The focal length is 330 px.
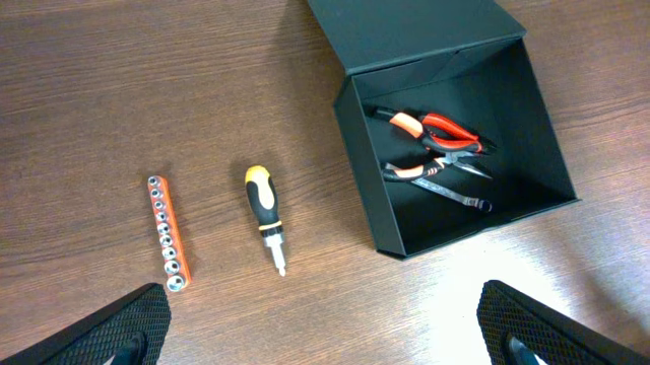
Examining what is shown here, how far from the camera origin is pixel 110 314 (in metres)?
0.07

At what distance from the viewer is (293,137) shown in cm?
38.0

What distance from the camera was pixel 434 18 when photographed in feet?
1.16

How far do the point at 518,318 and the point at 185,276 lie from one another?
328 mm

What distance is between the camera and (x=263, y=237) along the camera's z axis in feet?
1.14

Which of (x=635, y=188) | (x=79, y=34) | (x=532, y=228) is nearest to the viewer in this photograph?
(x=79, y=34)

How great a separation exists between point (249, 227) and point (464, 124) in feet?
0.94

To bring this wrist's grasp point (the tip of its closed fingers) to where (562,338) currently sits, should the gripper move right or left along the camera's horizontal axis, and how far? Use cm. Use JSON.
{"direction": "right", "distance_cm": 4.7}

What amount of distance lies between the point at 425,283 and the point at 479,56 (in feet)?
0.87

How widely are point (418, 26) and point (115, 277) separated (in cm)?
41.1

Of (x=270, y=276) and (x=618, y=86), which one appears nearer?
(x=270, y=276)

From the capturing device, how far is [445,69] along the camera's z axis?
373 millimetres

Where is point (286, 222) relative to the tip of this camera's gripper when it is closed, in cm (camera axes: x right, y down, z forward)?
(-4.3, 1.0, 27.3)

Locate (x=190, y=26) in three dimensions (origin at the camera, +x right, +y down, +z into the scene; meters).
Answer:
(-0.157, -0.181, 0.379)

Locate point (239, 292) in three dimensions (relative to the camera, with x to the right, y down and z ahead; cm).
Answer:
(-9.3, 11.8, 35.3)

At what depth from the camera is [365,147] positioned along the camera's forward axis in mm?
322

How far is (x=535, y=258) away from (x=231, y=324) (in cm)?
37.0

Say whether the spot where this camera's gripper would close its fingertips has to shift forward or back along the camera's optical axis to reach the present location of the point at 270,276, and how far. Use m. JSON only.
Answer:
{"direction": "forward", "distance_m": 0.264}

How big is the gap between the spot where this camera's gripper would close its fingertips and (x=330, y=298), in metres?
0.29

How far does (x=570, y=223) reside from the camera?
16.40 inches

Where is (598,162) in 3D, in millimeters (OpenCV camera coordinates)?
(361, -27, 432)

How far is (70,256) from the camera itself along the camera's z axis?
1.098ft

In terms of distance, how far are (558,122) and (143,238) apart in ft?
1.72

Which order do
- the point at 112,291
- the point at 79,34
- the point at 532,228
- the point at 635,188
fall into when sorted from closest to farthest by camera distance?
the point at 112,291 < the point at 79,34 < the point at 532,228 < the point at 635,188

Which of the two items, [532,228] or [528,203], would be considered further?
[532,228]

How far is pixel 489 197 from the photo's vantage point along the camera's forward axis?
40.0 centimetres

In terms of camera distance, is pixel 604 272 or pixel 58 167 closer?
pixel 58 167
